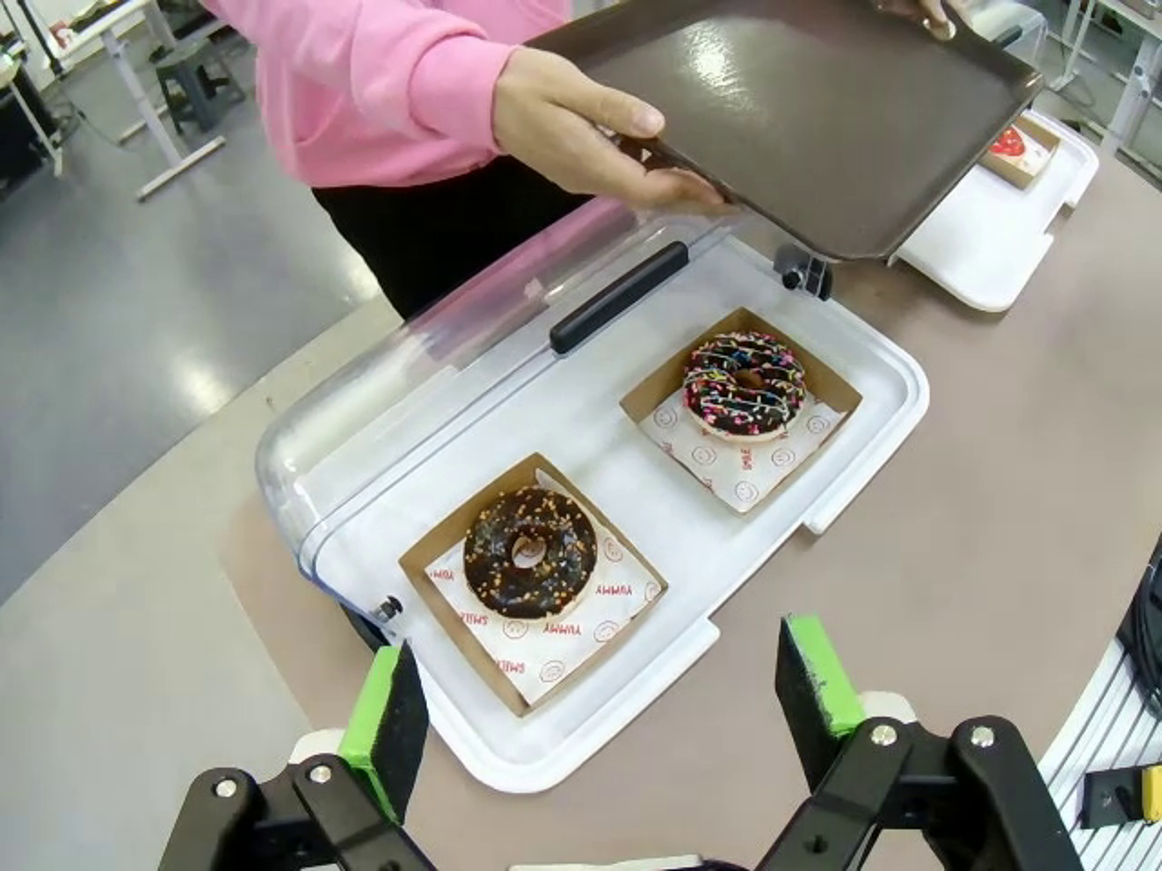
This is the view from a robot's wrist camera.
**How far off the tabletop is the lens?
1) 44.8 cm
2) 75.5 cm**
1

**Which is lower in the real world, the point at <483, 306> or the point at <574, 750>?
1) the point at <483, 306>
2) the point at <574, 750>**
2

